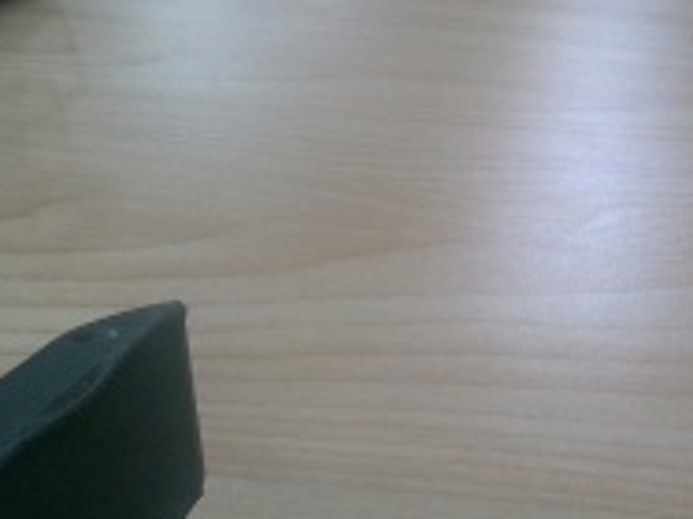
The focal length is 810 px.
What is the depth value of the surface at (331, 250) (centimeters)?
22.0 cm
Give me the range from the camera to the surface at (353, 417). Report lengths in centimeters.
17.3 cm
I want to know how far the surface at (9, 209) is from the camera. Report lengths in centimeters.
24.3 cm
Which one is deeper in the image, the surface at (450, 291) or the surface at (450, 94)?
the surface at (450, 94)
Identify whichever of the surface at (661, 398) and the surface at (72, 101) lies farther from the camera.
the surface at (72, 101)
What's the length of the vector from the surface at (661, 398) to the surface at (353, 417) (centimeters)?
6.8 cm
